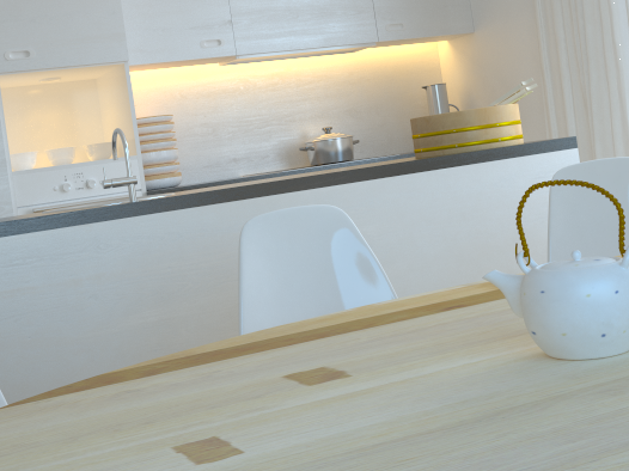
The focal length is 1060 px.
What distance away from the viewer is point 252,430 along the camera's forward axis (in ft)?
3.76

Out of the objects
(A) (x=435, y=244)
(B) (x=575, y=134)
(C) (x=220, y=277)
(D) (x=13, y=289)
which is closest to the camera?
(D) (x=13, y=289)

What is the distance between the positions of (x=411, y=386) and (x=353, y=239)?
115 centimetres

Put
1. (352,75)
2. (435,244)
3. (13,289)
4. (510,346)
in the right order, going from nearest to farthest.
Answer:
(510,346)
(13,289)
(435,244)
(352,75)

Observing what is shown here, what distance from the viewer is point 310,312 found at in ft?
7.64

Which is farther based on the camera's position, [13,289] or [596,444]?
[13,289]

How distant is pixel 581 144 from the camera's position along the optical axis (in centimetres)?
496

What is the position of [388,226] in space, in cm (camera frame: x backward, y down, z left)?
(-324, -3, -22)

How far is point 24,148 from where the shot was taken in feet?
16.7

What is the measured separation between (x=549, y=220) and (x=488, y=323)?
3.43 ft

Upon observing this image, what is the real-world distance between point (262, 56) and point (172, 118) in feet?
1.92

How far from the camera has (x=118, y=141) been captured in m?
5.02

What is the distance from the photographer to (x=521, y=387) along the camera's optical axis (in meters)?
1.17

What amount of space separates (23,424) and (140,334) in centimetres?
159

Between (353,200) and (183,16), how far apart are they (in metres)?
2.21

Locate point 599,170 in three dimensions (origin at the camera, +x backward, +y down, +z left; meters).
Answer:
(-2.62, -0.16, -0.70)

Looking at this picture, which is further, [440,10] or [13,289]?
[440,10]

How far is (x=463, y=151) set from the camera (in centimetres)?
350

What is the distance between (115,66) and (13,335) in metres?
2.28

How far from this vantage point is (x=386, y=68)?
595 cm

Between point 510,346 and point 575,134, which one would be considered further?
point 575,134

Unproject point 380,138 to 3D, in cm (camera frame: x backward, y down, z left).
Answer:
(-594, -55, -37)

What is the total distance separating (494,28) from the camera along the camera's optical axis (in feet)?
18.3
